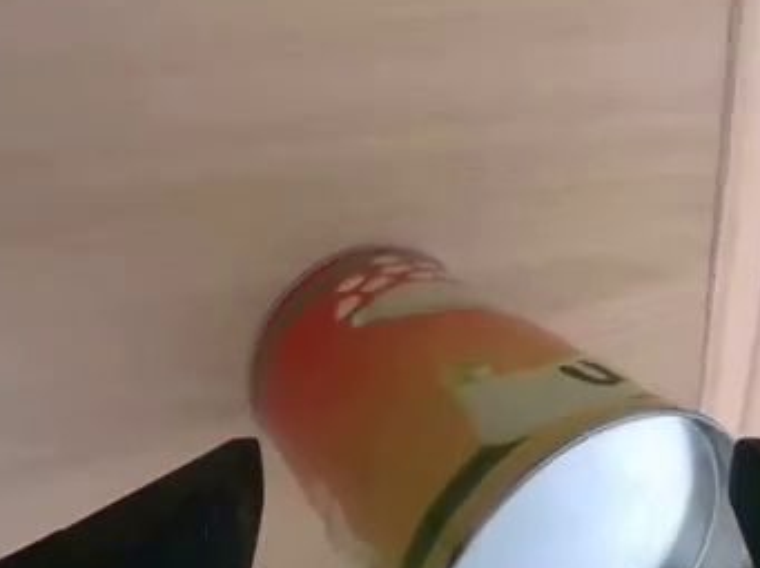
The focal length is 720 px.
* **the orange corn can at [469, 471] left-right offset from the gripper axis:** Left 6 millimetres
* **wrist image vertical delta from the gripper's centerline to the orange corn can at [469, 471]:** Down 3 millimetres
